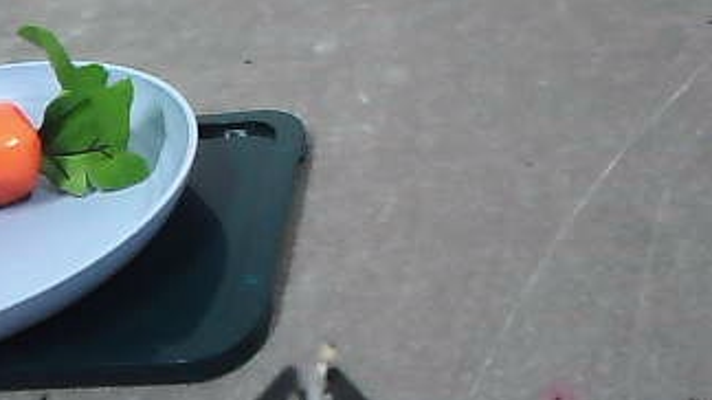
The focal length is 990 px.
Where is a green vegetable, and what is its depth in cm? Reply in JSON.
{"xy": [84, 132], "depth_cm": 39.8}
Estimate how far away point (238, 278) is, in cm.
34.2
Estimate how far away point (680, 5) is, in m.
0.488
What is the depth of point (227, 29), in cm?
54.6
